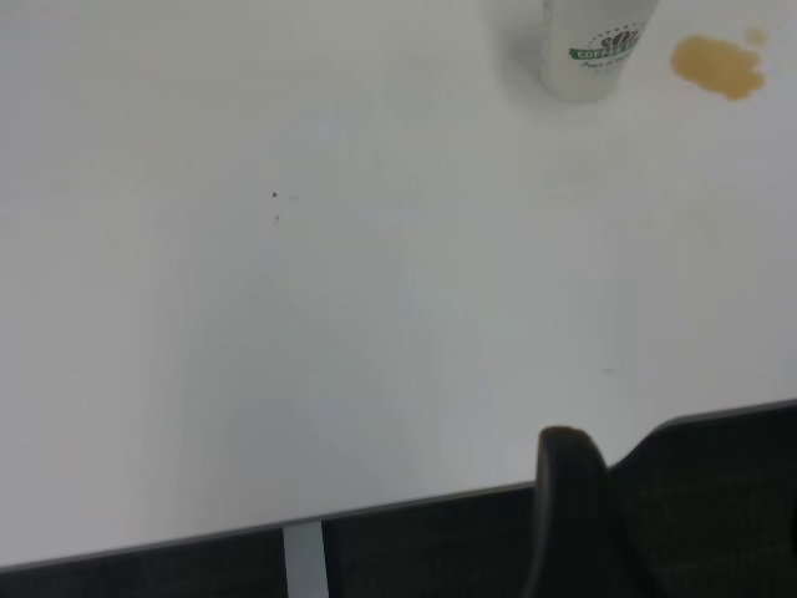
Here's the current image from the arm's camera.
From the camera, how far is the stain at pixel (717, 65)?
Somewhere near 60.8 centimetres.
